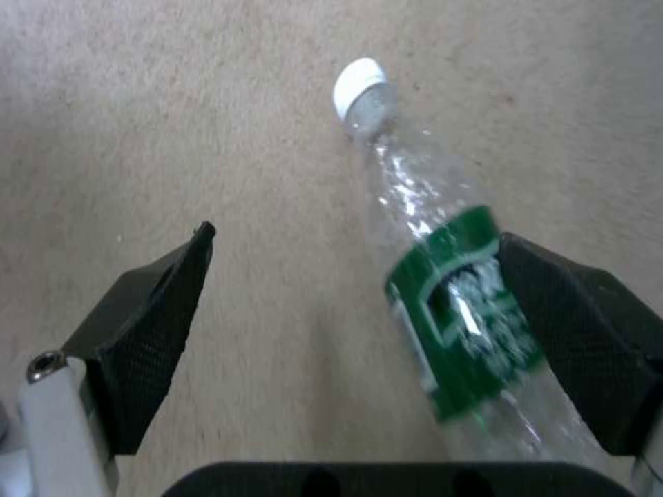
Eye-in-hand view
[request] Which of the two, pixel <158, 61> or pixel <262, 355>, is further from the camera?
[reply] Of pixel <158, 61> and pixel <262, 355>, the one farther from the camera is pixel <158, 61>.
[request] What's the 3D distance pixel <357, 355> to pixel <121, 203>?
[reply] Pixel <357, 355> and pixel <121, 203> are 15.5 cm apart.
[request] Which one is farther, camera-wise: pixel <236, 134> or pixel <357, 355>?
[reply] Comparing pixel <357, 355> and pixel <236, 134>, the more distant object is pixel <236, 134>.
[request] Tell me how far it is between pixel <262, 355> and pixel <305, 110>.
[reply] The distance separating pixel <262, 355> and pixel <305, 110> is roughly 11.3 cm.
[request] From the camera, how far is pixel <176, 82>?
[reply] In this image, the depth of pixel <176, 82> is roughly 21.8 cm.
[request] Does the gap between the lens and pixel <305, 110> exceed 9 cm? Reply YES or NO.
[reply] YES
